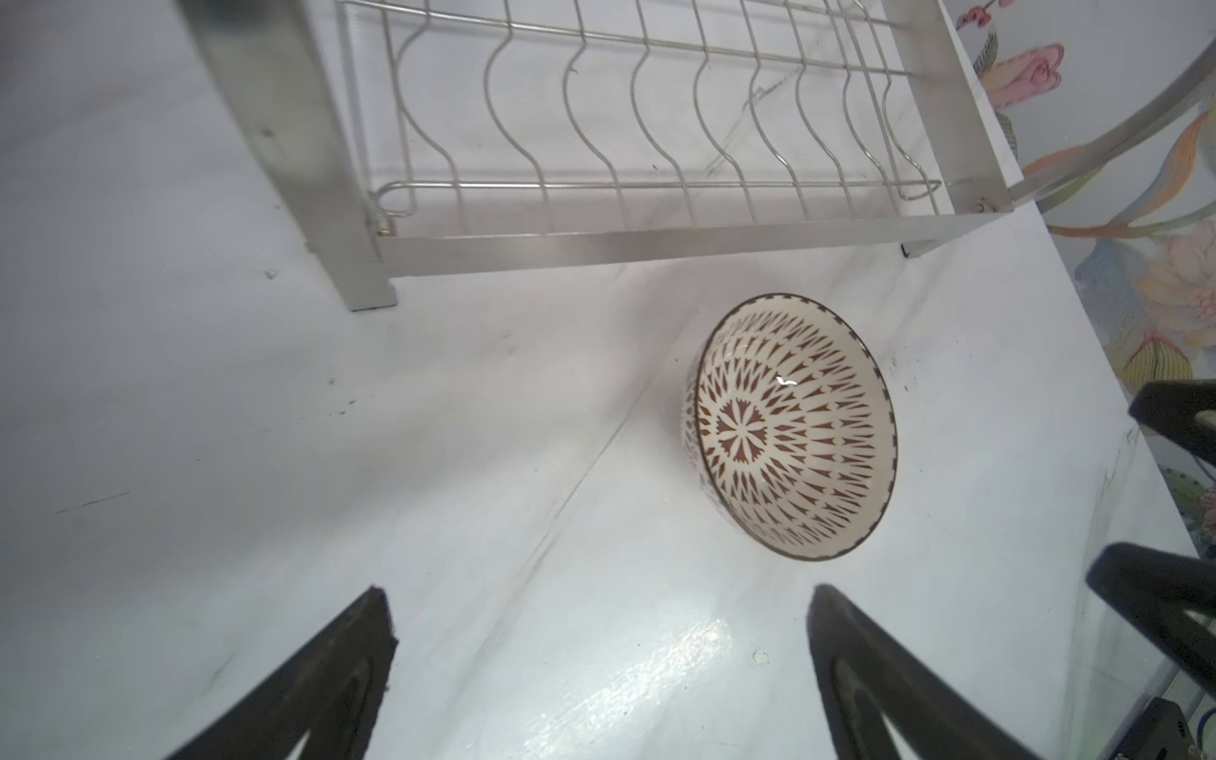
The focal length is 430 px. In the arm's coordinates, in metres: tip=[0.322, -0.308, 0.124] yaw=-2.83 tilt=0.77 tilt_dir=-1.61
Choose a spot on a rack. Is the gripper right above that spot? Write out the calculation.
Rack: at (563, 133)
Where the gripper would land: (519, 546)
Gap right in the picture ≈ 0.016 m
Gap up in the picture ≈ 0.211 m
Picture right, in the arm's axes = (cos(yaw), sin(yaw)) = (cos(-2.83), sin(-2.83)) = (-0.952, -0.307)
Picture up, in the arm's axes = (-sin(yaw), cos(yaw)) = (0.307, -0.952)
Move = gap right × picture right + gap up × picture up = 0.016 × (-0.952, -0.307) + 0.211 × (0.307, -0.952) = (0.050, -0.206) m
Goal = tip + move = (0.322, -0.308) + (0.050, -0.206) = (0.372, -0.514) m
Distance to move = √(0.050² + (-0.206)²) = 0.212 m
Lined up (within 0.02 m)? 0.212 ≥ 0.02, so no
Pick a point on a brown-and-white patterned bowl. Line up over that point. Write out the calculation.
Brown-and-white patterned bowl: at (791, 447)
Where the gripper would land: (519, 546)
Gap right in the picture ≈ 0.147 m
Gap up in the picture ≈ 0.044 m
Picture right, in the arm's axes = (cos(yaw), sin(yaw)) = (cos(-2.83), sin(-2.83)) = (-0.952, -0.307)
Picture up, in the arm's axes = (-sin(yaw), cos(yaw)) = (0.307, -0.952)
Move = gap right × picture right + gap up × picture up = 0.147 × (-0.952, -0.307) + 0.044 × (0.307, -0.952) = (-0.126, -0.087) m
Goal = tip + move = (0.322, -0.308) + (-0.126, -0.087) = (0.196, -0.395) m
Distance to move = √((-0.126)² + (-0.087)²) = 0.153 m
Lined up to begin with (within 0.02 m)? 0.153 ≥ 0.02, so no
